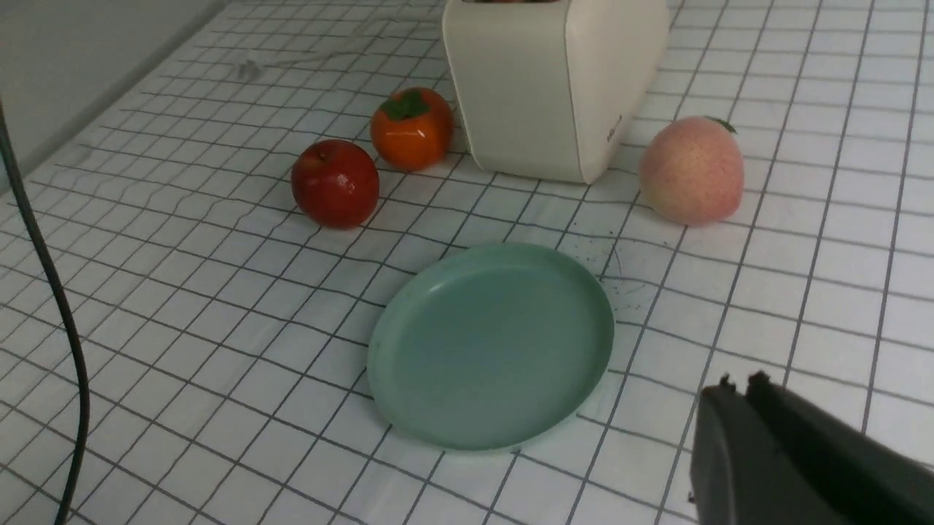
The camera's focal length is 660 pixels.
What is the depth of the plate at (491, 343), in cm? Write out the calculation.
Actual size ≈ 18.7 cm
Edge pixels: (376, 405), (603, 291)
Size in pixels = √((603 - 376)² + (405 - 291)²) = 254 px
Distance from the camera = focal length × actual size / size in pixels = 660 × 18.7 / 254 = 48.6 cm
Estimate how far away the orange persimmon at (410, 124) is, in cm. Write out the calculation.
Actual size ≈ 8.2 cm
Edge pixels: (395, 93), (431, 165)
Size in pixels = √((431 - 395)² + (165 - 93)²) = 80 px
Distance from the camera = focal length × actual size / size in pixels = 660 × 8.2 / 80 = 67.6 cm
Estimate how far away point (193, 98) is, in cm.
93.6
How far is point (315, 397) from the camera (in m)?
0.51
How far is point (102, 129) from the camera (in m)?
0.94
